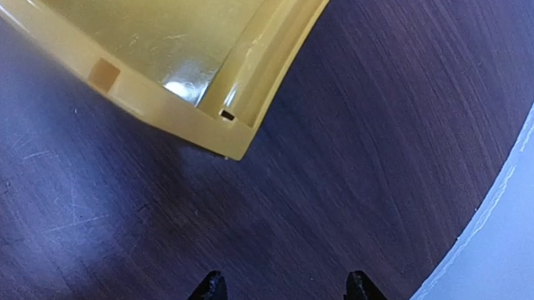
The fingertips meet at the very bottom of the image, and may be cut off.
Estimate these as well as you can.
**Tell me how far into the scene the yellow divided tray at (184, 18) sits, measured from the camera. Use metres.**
0.14

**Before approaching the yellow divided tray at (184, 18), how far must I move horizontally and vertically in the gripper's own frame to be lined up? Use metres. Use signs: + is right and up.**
-0.05, 0.08

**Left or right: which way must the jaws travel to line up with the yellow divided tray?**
left

